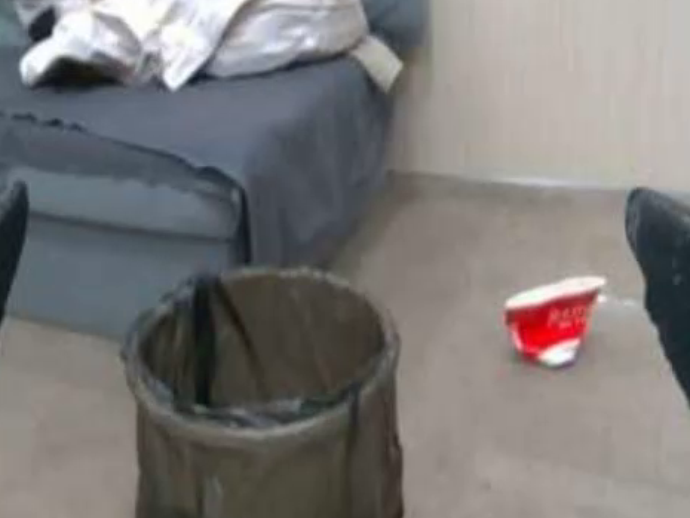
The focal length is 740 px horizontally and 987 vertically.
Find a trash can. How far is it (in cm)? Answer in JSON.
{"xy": [267, 471], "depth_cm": 55.1}
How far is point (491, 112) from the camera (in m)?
1.60
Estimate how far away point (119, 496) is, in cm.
93.2
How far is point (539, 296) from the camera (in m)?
1.04
